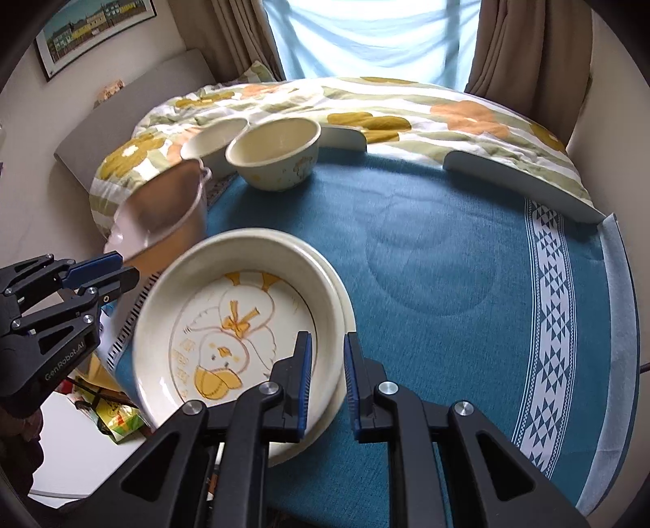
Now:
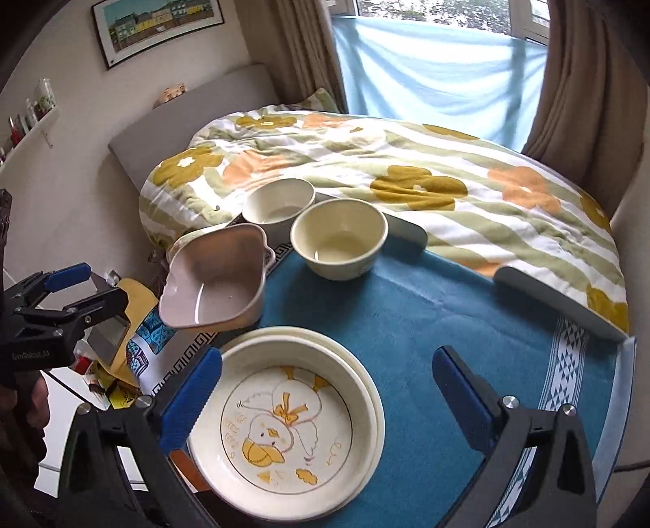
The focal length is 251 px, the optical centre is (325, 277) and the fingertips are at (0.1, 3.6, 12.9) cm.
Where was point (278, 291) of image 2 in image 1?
[221, 217]
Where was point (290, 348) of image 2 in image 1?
[230, 248]
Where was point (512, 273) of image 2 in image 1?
[461, 157]
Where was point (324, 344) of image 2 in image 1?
[266, 233]
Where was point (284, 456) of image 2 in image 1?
[240, 378]
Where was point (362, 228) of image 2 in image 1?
[298, 141]
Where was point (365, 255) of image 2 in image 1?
[301, 149]
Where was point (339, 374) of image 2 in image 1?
[287, 260]
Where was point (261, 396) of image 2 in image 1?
[207, 313]
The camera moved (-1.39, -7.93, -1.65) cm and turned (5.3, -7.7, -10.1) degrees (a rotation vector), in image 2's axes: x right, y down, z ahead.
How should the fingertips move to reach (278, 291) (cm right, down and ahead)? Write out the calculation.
In image 1: (221, 217)
Lens distortion: too large to triangulate
Depth by eye: about 30.7 cm
Right of the camera = (x - centre x) * depth / focal length = (278 - 325) * 30.7 / 251 = -5.7 cm
Down from the camera = (y - centre y) * depth / focal length = (291 - 277) * 30.7 / 251 = 1.7 cm
Offset = (right, down, depth) - fingertips = (-5.7, 1.7, 30.7) - (0.1, 3.6, 12.9) = (-5.8, -1.9, 17.8) cm
Between the fingers? no
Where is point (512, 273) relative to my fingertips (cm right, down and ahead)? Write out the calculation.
In image 1: (461, 157)
Lens distortion: too large to triangulate
Depth by eye: about 24.1 cm
Right of the camera: about 22.6 cm
Down from the camera: about -0.4 cm
Offset = (right, down, depth) - fingertips = (22.6, -0.4, 24.1) - (0.1, 3.6, 12.9) = (22.5, -4.0, 11.2) cm
Between the fingers? no
